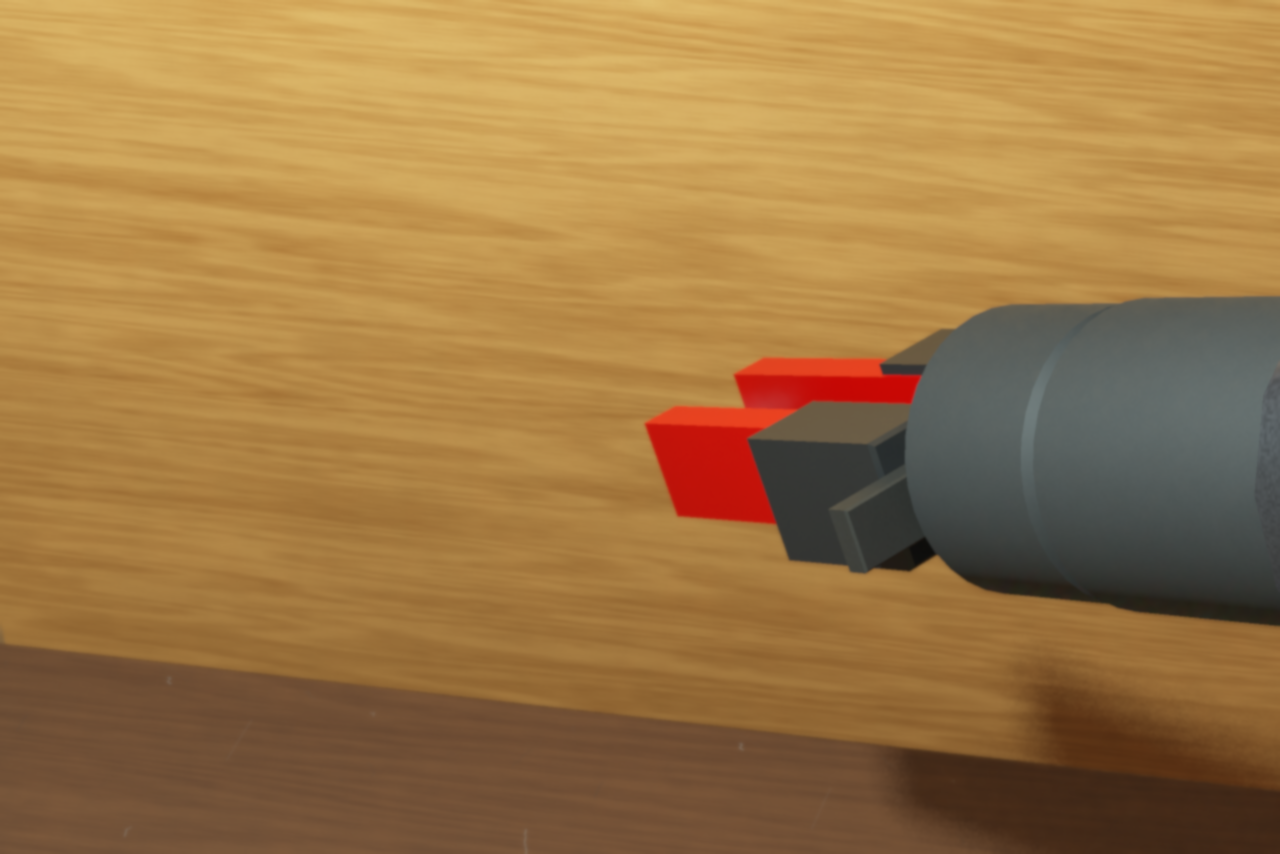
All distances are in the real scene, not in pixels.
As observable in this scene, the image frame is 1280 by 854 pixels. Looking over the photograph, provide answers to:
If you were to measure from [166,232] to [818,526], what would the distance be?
1.042 feet

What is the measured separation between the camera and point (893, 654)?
1043mm

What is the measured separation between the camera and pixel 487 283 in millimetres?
945

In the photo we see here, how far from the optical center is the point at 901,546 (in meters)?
0.666

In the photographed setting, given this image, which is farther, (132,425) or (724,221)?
(132,425)

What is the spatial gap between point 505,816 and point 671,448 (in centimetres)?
24.8

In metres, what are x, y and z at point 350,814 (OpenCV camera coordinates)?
(-0.086, 0.115, 0.966)

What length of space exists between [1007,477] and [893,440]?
0.039 m

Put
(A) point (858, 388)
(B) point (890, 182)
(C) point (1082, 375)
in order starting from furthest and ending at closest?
(B) point (890, 182) → (A) point (858, 388) → (C) point (1082, 375)

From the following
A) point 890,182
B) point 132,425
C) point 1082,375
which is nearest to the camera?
point 1082,375

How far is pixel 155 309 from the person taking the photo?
3.193 ft

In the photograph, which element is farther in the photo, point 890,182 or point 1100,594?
point 890,182

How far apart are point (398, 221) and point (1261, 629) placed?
0.979ft

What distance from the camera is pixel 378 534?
3.397ft

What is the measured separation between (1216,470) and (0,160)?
1.503ft

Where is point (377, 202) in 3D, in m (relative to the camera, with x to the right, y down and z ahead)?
(-0.075, -0.064, 0.927)

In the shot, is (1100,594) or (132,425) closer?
(1100,594)

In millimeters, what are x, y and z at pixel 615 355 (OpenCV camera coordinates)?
(-7, -21, 960)

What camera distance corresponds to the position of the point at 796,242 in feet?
3.004

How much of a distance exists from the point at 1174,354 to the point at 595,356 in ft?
1.212

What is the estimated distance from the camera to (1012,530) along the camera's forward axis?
25.33 inches

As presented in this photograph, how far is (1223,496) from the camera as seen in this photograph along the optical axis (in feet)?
1.936

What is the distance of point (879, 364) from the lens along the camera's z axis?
0.723 metres
